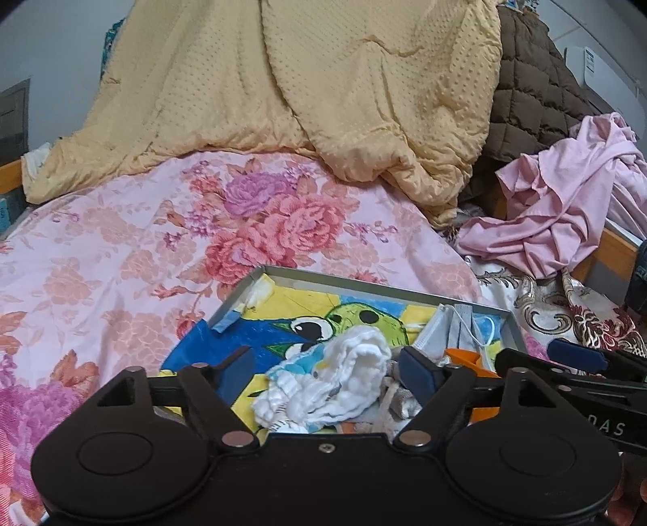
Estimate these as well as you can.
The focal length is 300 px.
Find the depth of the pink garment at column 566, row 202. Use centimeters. About 36.9 cm.
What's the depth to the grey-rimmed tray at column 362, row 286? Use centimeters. Depth: 39.1 cm.
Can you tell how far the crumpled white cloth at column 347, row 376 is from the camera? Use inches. The camera is 7.3 in from the crumpled white cloth at column 347, row 376.
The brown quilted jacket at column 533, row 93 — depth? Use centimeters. I'd say 46.9 cm.
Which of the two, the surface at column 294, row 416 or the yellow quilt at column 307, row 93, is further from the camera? It would be the yellow quilt at column 307, row 93.
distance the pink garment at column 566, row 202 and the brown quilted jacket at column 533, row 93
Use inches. 12.7 in
